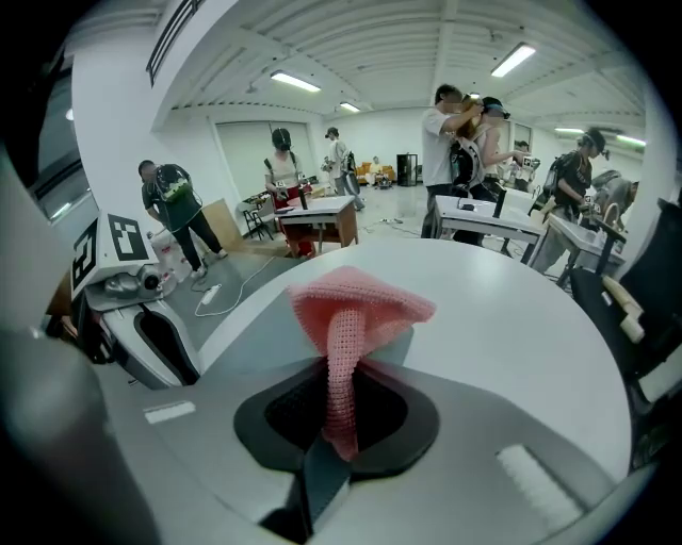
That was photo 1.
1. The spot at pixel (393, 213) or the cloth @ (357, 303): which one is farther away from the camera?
the spot at pixel (393, 213)
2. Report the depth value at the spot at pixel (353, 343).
around 8.8 cm
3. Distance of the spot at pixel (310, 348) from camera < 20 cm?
yes
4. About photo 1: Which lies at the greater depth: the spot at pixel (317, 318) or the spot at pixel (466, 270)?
the spot at pixel (466, 270)
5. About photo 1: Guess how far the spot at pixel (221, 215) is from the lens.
around 264.2 cm
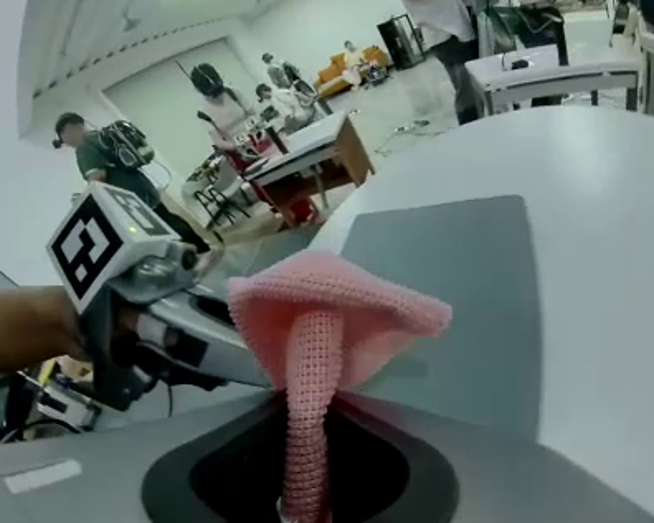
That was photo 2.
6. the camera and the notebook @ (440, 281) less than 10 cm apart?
no
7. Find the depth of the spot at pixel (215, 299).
around 19.1 cm
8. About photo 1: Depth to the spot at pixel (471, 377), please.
around 8.8 cm
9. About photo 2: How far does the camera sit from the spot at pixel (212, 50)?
around 388.1 cm
